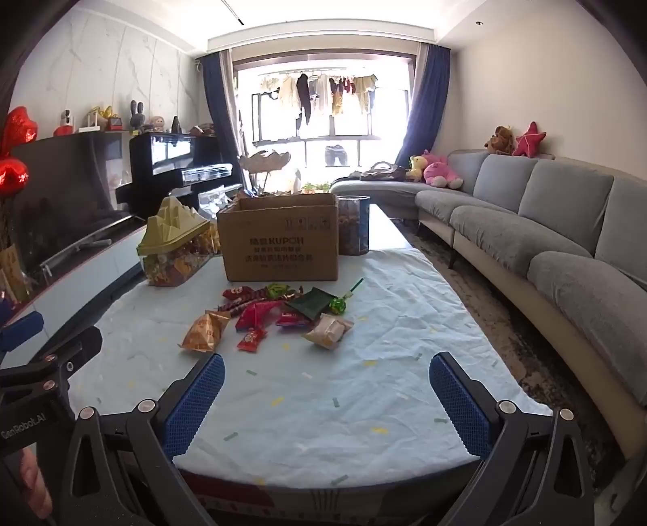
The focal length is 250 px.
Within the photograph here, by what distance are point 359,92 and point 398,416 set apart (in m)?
3.842

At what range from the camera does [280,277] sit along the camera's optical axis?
1.613 feet

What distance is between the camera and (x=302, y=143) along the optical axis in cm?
391.6

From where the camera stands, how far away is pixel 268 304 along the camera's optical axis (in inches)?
14.37

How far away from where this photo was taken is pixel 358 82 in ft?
8.920

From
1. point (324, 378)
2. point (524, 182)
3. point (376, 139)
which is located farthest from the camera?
point (376, 139)

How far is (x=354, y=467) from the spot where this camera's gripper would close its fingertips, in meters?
0.136

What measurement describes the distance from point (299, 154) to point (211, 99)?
2.043 m

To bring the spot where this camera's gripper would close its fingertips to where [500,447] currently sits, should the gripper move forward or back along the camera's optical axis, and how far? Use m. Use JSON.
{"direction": "back", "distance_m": 0.085}

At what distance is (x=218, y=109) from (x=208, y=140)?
0.430 m

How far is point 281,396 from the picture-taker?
0.812 feet

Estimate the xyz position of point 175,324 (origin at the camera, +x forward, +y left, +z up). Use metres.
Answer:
(0.364, 0.258, -0.077)

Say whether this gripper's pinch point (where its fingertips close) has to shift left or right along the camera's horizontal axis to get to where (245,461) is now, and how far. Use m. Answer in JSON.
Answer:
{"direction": "left", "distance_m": 0.075}

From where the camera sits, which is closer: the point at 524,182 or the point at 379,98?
the point at 524,182

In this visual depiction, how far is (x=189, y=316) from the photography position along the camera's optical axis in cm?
38.5

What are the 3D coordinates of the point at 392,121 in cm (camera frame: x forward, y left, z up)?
(316.1, -99.5, 238.4)

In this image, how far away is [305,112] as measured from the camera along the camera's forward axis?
2.885 metres

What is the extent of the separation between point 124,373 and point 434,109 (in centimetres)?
334.7

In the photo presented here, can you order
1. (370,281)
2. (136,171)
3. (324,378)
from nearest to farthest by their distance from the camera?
(324,378) → (370,281) → (136,171)

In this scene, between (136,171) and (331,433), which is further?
(136,171)

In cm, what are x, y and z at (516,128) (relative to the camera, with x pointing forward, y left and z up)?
(139.6, -166.0, 130.9)

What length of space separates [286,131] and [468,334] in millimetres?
4476

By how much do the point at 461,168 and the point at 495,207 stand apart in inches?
37.03

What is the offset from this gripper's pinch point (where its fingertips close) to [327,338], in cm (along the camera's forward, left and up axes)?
(17.6, 0.1, -3.7)

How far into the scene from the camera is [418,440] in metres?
0.189

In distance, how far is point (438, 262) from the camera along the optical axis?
1.551 m

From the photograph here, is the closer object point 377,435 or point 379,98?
point 377,435
